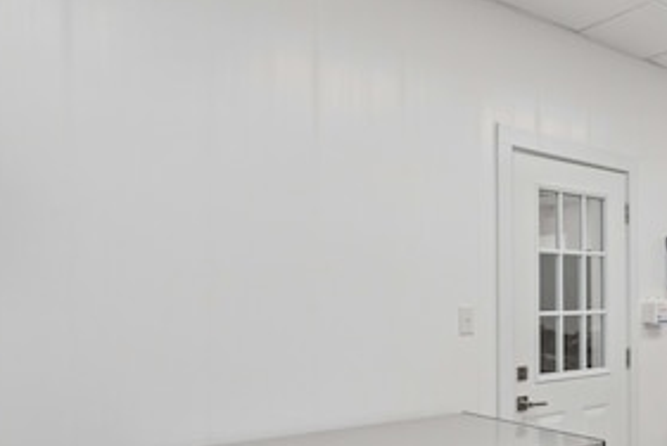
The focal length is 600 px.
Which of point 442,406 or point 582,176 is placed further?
point 582,176

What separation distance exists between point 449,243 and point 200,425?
1.34 m

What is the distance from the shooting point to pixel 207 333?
2.09 m

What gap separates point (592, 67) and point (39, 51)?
8.96 ft

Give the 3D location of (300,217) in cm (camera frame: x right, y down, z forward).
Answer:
(-11, 0, 234)

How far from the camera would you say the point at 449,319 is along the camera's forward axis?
264 cm

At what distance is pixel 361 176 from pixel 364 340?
668mm

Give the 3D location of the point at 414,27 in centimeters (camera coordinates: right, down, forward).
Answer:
(37, -83, 276)

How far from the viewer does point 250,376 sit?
2.13m

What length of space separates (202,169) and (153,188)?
0.19 meters

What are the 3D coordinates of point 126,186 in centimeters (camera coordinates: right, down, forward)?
(-65, -10, 204)

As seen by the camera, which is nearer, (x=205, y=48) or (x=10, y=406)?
(x=10, y=406)

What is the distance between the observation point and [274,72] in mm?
2364

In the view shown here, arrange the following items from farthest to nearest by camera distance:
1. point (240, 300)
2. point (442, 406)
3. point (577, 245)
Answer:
point (577, 245) > point (442, 406) > point (240, 300)

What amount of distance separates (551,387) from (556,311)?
39cm

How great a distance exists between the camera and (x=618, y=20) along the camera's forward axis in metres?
3.18

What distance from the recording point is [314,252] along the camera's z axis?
2.35 metres

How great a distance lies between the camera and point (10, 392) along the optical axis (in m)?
1.78

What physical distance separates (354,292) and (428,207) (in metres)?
0.55

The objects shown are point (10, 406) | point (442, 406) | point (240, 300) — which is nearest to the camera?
point (10, 406)

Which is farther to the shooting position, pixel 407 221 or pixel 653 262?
pixel 653 262

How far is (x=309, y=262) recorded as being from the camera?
233cm

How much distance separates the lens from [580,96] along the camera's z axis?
3.30 m
